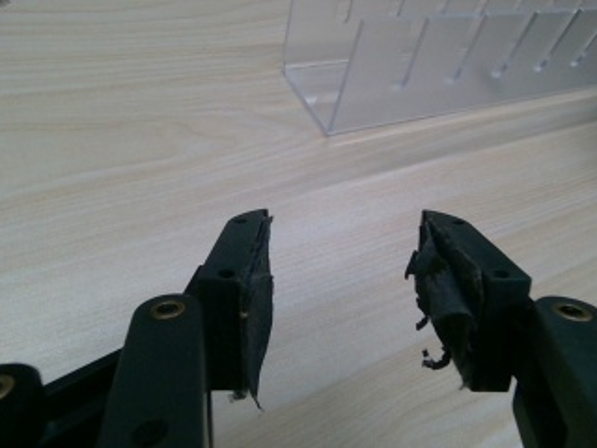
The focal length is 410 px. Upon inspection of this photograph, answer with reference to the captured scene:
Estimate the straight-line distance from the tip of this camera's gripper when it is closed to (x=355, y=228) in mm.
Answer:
81

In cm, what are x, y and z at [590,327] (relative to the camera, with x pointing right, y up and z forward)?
(4.7, -1.7, 6.3)

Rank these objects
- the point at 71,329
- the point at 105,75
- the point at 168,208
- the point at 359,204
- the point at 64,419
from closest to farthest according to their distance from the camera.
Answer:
the point at 64,419 < the point at 71,329 < the point at 168,208 < the point at 359,204 < the point at 105,75

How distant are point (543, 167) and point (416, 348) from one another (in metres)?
0.161

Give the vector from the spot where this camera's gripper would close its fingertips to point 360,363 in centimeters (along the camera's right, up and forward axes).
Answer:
(1.0, -4.7, 4.1)

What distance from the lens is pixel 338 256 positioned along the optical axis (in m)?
0.180

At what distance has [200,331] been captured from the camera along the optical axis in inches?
2.61

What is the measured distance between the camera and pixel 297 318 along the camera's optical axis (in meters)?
0.160

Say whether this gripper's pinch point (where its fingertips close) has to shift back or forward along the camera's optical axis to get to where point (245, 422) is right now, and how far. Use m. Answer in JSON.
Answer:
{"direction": "forward", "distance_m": 0.023}

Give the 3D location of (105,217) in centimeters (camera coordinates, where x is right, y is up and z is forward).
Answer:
(-8.1, 0.3, 17.2)

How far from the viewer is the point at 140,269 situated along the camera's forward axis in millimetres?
161

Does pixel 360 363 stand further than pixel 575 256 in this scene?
No

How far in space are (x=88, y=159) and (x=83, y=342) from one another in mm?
88

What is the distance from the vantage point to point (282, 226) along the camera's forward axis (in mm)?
185

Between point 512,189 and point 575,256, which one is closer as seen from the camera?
point 575,256

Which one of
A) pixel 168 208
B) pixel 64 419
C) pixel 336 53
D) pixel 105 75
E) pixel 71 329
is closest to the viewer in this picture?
pixel 64 419

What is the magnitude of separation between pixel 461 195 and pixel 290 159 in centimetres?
9.5

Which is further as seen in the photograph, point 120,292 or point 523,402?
point 120,292

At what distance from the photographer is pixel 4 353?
135mm

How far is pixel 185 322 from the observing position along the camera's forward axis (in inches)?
2.68

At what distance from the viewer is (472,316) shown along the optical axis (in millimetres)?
77

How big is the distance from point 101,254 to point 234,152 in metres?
0.081

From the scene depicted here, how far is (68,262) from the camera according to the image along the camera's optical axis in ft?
0.516

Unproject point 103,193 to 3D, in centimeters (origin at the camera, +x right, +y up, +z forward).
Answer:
(-8.5, 1.4, 17.9)

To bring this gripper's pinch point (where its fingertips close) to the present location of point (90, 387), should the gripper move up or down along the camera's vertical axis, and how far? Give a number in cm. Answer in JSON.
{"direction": "down", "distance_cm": 2.0}

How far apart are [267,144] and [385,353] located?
0.120m
